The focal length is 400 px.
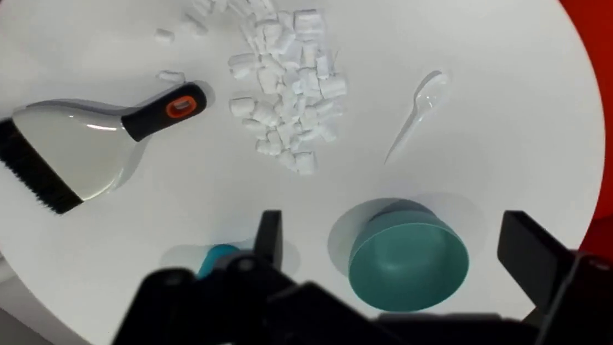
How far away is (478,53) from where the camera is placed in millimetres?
476

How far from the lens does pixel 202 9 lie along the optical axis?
449mm

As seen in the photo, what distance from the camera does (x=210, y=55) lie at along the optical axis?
18.81 inches

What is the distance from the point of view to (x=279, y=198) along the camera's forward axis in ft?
1.920

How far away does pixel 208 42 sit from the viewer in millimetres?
470

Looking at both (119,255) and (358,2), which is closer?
(358,2)

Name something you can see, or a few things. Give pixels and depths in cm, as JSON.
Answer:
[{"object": "white spoon", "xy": [420, 105], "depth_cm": 50.8}, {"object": "brush", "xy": [77, 146], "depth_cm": 50.0}, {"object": "green bowl", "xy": [409, 267], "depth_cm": 63.6}]

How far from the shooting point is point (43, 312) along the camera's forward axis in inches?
34.01

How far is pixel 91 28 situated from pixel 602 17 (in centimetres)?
77.9

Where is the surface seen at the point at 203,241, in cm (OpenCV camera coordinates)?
(-15.8, 10.6, 62.1)

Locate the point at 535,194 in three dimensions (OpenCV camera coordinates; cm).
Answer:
(33.4, 3.2, 58.1)

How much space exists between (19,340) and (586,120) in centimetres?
111.6

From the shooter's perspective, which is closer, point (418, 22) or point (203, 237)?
point (418, 22)

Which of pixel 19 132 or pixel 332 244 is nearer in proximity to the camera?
pixel 19 132

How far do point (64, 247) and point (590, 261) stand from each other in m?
0.672

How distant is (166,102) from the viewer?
1.560 ft

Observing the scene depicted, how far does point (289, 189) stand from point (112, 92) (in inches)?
10.12

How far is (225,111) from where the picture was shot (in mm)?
514
